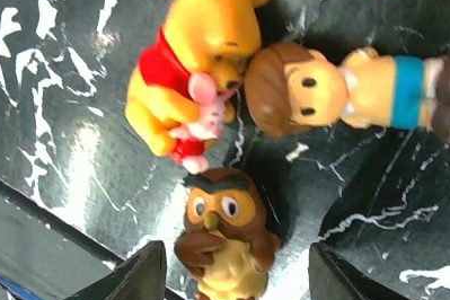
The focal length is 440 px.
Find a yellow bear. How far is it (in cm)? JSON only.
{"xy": [210, 35], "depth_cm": 10.9}
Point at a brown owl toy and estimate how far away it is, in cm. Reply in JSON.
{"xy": [228, 247], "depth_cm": 13.4}
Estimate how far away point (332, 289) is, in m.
0.110
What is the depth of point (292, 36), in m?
0.123
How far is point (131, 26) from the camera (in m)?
0.142
